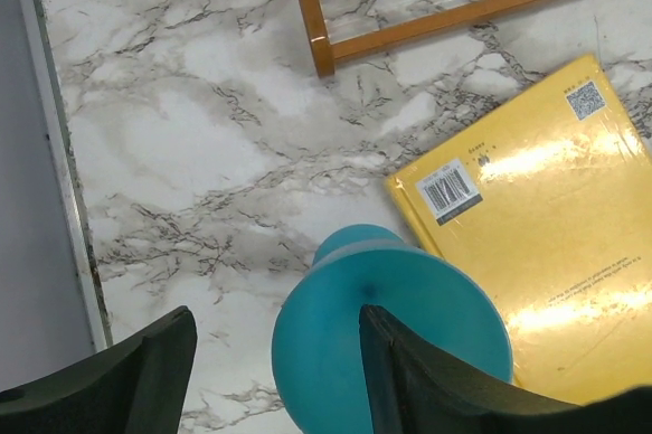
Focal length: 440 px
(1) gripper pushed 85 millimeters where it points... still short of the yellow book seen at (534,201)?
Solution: yes
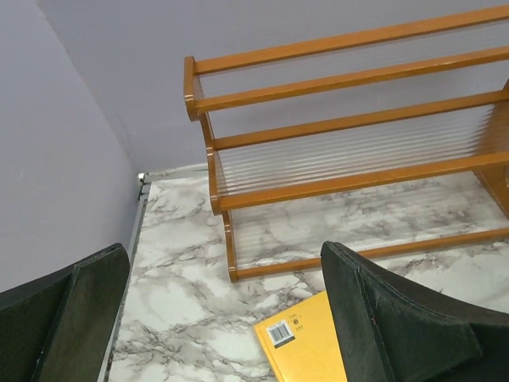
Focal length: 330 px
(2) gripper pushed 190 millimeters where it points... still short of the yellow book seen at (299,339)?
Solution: no
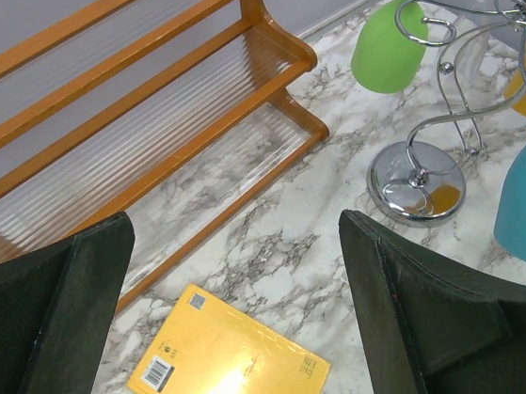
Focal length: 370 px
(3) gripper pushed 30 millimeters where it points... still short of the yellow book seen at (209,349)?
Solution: yes
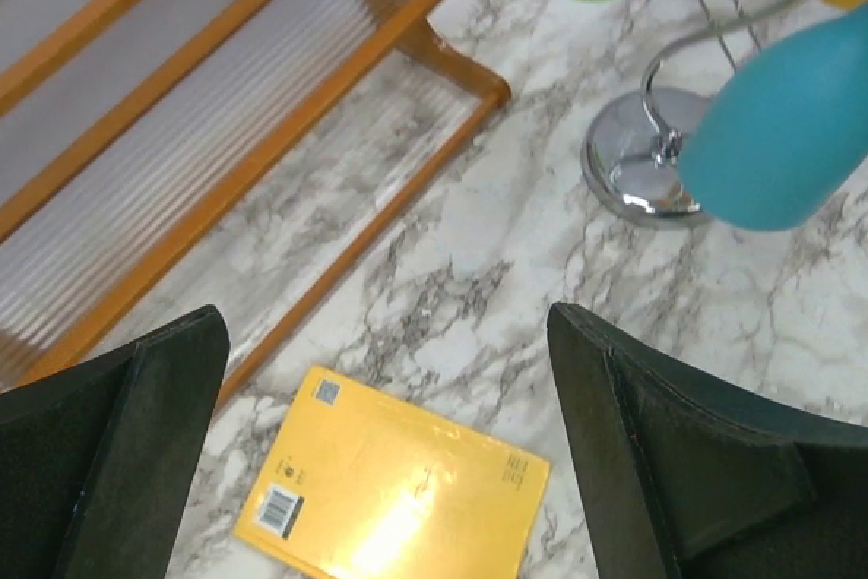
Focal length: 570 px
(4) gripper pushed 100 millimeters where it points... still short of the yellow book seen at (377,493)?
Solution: no
